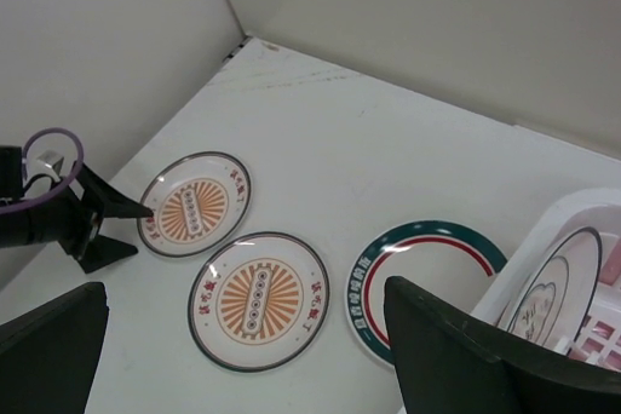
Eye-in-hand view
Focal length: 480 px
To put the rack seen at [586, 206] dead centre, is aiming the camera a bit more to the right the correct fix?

Yes.

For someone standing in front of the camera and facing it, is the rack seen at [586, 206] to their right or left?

Left.

